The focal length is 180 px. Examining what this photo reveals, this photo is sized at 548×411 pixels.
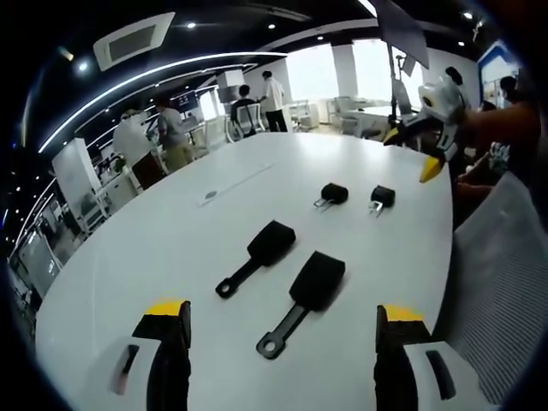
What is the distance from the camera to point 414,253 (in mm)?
243

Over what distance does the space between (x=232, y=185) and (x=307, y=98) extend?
188.32 inches

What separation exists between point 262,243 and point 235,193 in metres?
0.256

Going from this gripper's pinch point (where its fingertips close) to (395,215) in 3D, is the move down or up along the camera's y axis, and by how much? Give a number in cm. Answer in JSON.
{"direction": "up", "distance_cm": 6.2}

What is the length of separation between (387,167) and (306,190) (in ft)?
0.948

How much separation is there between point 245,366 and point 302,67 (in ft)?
17.873

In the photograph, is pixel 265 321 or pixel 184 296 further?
pixel 184 296

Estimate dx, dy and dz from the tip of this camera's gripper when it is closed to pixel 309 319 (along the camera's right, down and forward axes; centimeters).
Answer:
(3.2, 7.4, 9.1)

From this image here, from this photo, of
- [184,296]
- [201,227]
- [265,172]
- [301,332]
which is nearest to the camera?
[301,332]

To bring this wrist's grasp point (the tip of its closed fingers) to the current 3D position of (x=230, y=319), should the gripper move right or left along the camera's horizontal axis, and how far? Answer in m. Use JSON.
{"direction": "left", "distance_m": 0.075}

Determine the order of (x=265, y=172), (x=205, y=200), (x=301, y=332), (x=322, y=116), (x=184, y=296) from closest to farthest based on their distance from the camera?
(x=301, y=332)
(x=184, y=296)
(x=205, y=200)
(x=265, y=172)
(x=322, y=116)

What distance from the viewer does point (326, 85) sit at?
3.588 meters

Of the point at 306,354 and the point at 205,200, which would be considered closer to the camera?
the point at 306,354

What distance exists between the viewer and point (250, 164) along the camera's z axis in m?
0.650

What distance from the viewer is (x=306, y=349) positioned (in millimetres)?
174

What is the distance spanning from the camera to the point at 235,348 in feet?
0.602

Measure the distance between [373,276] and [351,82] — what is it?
4688mm

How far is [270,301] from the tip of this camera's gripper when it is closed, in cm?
13.6

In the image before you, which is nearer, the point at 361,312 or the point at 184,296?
the point at 361,312

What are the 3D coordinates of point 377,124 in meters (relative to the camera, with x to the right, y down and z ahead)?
(1.381, -1.342, 2.116)

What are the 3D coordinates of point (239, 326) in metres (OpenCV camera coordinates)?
(-0.058, 0.149, 0.209)

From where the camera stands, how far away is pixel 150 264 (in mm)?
323

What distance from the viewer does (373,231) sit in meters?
0.302

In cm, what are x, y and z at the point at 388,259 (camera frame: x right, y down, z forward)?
(17.2, 6.8, 25.1)

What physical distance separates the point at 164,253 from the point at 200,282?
0.149 m

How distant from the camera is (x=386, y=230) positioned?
0.972 ft

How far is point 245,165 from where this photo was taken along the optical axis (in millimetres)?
652
